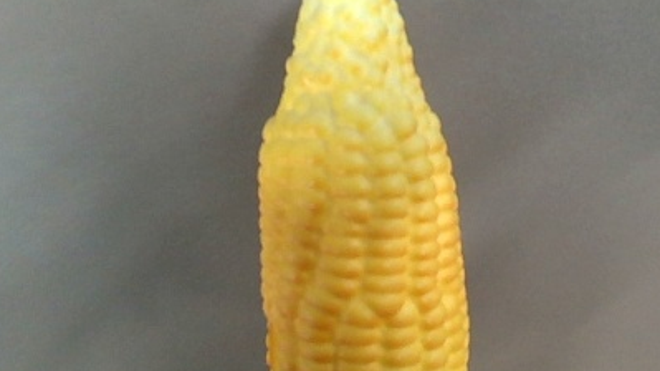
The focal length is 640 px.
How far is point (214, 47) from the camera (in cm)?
19.0
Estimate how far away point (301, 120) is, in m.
0.123
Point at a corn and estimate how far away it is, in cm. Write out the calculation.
Pixel: (363, 254)
Edge pixels: (262, 278), (462, 262)
Size in pixels = sqrt((462 - 262)**2 + (278 - 262)**2) = 201 px
Physical size ~ 4.2 cm
Distance from the camera = focal length * physical size / size in pixels = 640 * 4.2 / 201 = 13.4 cm
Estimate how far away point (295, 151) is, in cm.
12.3
